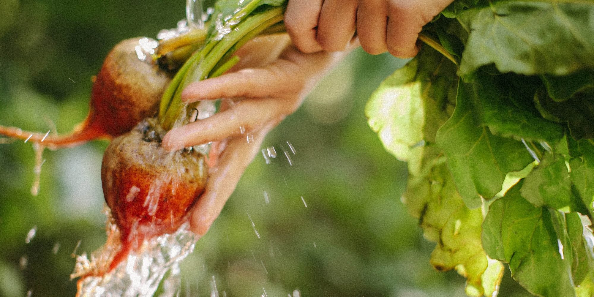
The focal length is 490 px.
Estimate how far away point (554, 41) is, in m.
0.235
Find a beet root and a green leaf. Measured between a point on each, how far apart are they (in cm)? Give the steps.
Beet root: at (148, 186), depth ≈ 30.6 cm
Green leaf: at (477, 153), depth ≈ 28.7 cm
Offset in the image plane ≈ 20.1 cm
Depth offset = 30.6 - 28.7 = 1.9 cm
Total distance = √(offset in the image plane² + depth offset²) = √(20.1² + 1.9²) = 20.2 cm
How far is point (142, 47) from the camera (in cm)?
34.7
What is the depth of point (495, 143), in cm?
28.9
